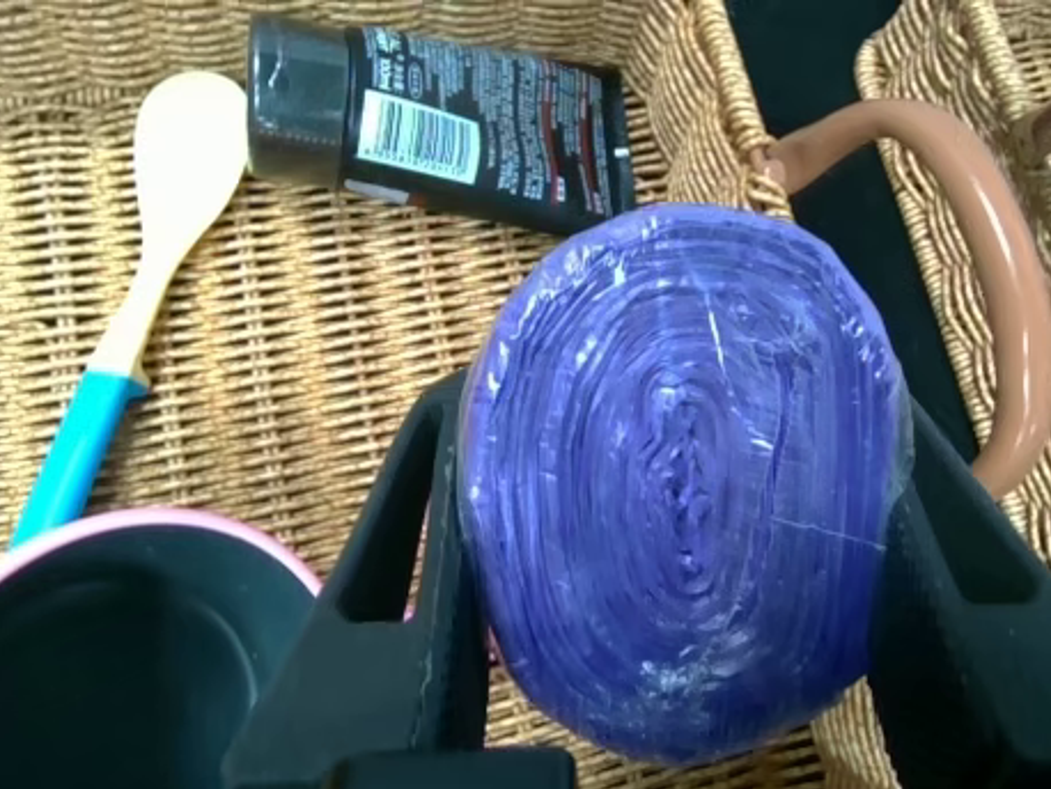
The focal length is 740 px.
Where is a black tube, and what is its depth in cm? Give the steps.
Position in the image: (444, 120)
Edge pixels: (250, 87), (627, 159)
Span in the image = √((627 − 250)² + (159 − 87)²) = 384 px
True span ≈ 12.8 cm
Depth = focal length × true span / span in the image = 740 × 12.8 / 384 = 24.7 cm
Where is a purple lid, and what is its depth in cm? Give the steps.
Position in the image: (675, 469)
Edge pixels: (621, 753), (728, 206)
Span in the image = √((728 − 621)² + (753 − 206)²) = 557 px
True span ≈ 6.6 cm
Depth = focal length × true span / span in the image = 740 × 6.6 / 557 = 8.8 cm
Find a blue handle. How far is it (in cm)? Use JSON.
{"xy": [81, 448], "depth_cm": 21.1}
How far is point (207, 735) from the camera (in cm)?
20.4
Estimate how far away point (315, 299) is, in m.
0.248
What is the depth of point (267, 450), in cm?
23.3
